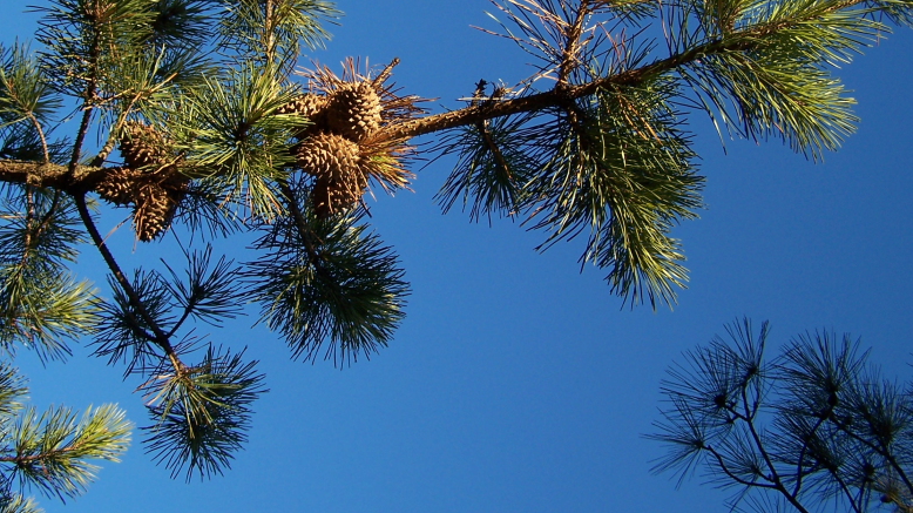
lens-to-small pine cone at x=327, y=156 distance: 95.5 centimeters
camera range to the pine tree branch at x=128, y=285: 105.2 centimeters
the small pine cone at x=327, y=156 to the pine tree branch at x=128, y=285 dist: 22.6 centimeters
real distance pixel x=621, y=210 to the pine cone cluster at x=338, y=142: 23.6 centimeters
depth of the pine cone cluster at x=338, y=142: 96.4 centimeters
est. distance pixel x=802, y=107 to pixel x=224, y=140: 43.4 centimeters
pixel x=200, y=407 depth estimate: 106.3 centimeters
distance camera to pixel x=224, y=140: 89.9 centimeters
